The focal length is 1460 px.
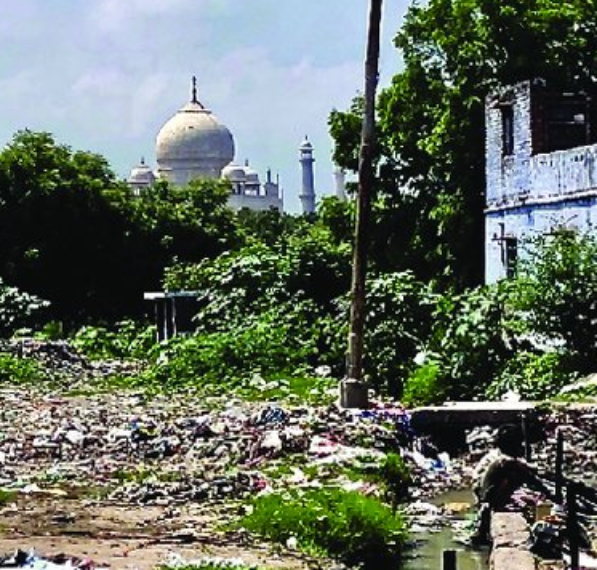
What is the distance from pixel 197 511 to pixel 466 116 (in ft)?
62.6

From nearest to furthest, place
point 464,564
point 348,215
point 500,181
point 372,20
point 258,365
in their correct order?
point 464,564 → point 372,20 → point 258,365 → point 500,181 → point 348,215

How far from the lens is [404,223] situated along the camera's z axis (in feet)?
107

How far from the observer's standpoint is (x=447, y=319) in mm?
20701

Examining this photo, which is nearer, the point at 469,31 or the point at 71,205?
the point at 469,31

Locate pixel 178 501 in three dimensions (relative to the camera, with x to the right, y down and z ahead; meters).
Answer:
(-1.03, 1.86, 12.46)

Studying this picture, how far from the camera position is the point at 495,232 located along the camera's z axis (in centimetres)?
2766

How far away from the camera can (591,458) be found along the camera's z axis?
49.1 feet

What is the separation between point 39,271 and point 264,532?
27170 mm

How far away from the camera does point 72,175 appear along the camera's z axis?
1502 inches

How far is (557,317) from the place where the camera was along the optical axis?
19600 mm

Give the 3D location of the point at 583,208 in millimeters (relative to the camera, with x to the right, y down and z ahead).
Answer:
(4511, -1202, 23110)

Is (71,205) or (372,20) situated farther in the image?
(71,205)

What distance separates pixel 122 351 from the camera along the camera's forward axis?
29.2 m

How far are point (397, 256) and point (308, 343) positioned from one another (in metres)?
9.60

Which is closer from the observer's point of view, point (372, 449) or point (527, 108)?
point (372, 449)

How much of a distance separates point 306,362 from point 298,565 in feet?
45.2

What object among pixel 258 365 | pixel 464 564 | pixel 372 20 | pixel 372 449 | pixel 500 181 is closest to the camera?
pixel 464 564

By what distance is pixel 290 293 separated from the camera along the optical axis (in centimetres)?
2545

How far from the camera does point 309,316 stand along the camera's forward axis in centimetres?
2451

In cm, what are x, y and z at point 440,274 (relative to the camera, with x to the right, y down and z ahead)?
(305, -22, 3124)

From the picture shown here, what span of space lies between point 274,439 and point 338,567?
5.17 meters

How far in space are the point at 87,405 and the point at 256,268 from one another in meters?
6.52
